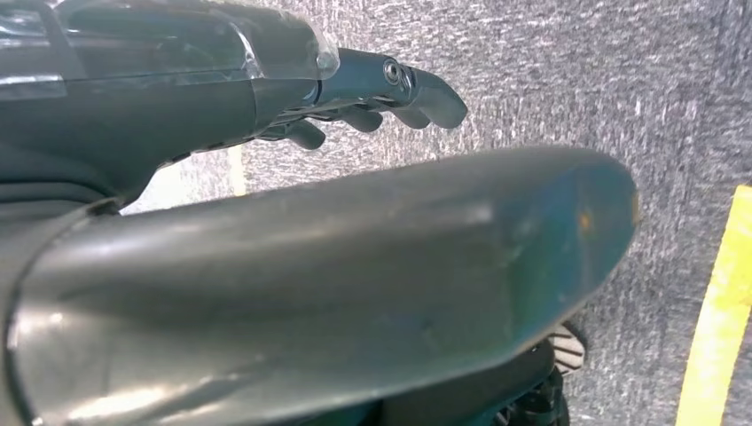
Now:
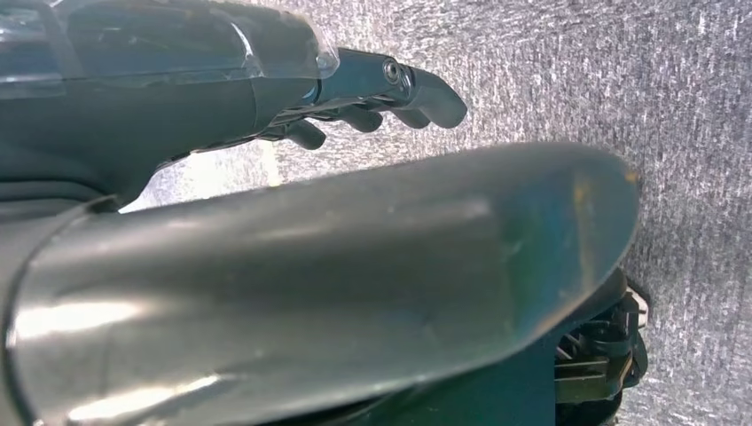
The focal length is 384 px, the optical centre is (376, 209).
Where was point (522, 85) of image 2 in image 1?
[485, 137]
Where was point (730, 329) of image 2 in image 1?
[651, 374]
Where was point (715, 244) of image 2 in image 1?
[642, 298]
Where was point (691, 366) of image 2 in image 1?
[618, 406]
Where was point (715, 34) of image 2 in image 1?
[648, 116]
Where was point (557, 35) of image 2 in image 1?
[518, 97]
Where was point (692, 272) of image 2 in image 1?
[622, 320]
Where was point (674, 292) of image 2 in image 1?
[607, 338]
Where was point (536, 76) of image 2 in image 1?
[497, 131]
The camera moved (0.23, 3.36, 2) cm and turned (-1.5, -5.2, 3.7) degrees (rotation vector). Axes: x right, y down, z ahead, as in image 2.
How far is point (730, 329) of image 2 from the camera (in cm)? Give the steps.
In image 1: (651, 374)
Lens distortion: small
Corrected for the turn = (651, 374) rotated by (1.5, 5.2, -3.7) degrees = (715, 354)
Disparity in y = 354 - 329 = 25 px
Pixels from centre = 354 - 209 = 145 px
Depth = (focal length * move down - pixels from centre * move ahead) / disparity = (384 * 3.36 - 145 * 2) / 25 = (1290.24 - 290) / 25 = 1000.24 / 25 = 40.0 cm
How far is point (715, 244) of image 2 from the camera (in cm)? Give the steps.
In image 1: (642, 298)
Lens distortion: small
Corrected for the turn = (642, 298) rotated by (1.5, 5.2, -3.7) degrees = (701, 274)
Disparity in y = 274 - 244 = 30 px
Pixels from centre = 274 - 209 = 65 px
Depth = (focal length * move down - pixels from centre * move ahead) / disparity = (384 * 3.36 - 65 * 2) / 30 = (1290.24 - 130) / 30 = 1160.24 / 30 = 38.7 cm
